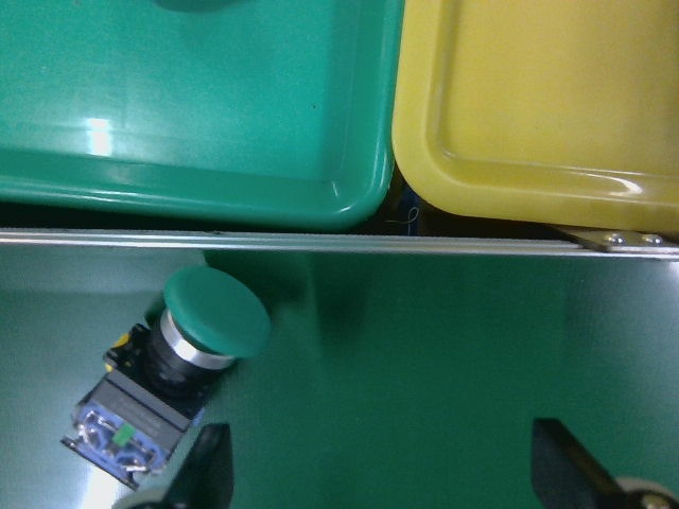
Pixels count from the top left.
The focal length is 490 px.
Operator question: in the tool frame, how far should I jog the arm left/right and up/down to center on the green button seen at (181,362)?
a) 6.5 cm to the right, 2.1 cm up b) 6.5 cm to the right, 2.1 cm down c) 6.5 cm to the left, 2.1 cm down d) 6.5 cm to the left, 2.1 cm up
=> d
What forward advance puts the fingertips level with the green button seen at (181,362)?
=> 0.6 cm
